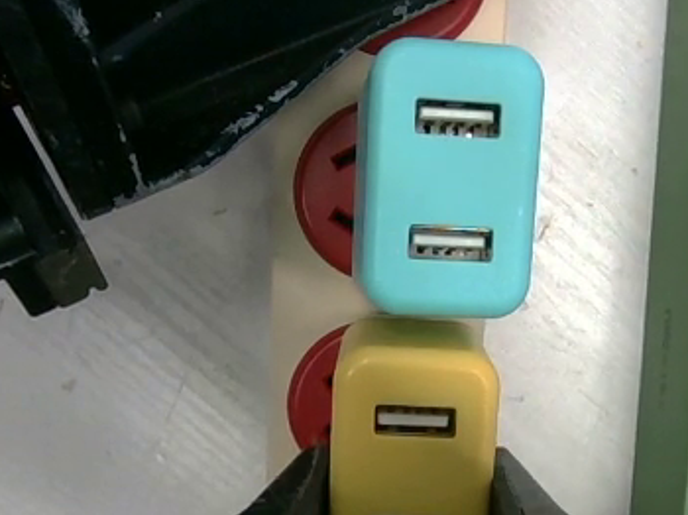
Gust hitting the teal plug at pixel x=453, y=107 on its centre-facing side: would it move right or left in the photo?
A. right B. left
Answer: A
If a hand at the photo's centre reaches for the teal plug at pixel x=453, y=107, does it go right or left?
A. right B. left
Answer: A
